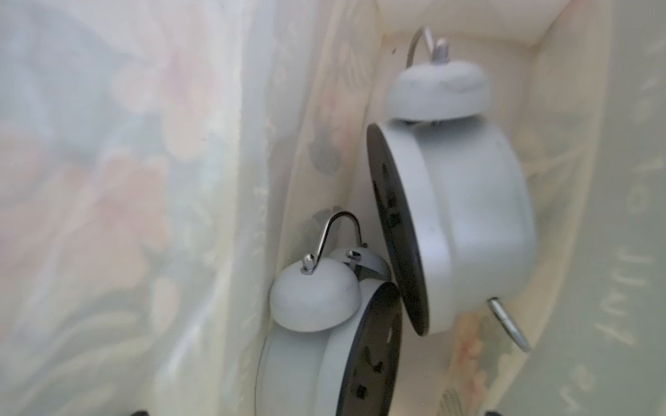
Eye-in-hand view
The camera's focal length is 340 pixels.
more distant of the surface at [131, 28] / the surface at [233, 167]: the surface at [233, 167]
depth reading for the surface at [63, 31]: 6.0 cm
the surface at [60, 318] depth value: 6.5 cm
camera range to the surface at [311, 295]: 16.4 cm
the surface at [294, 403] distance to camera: 16.9 cm
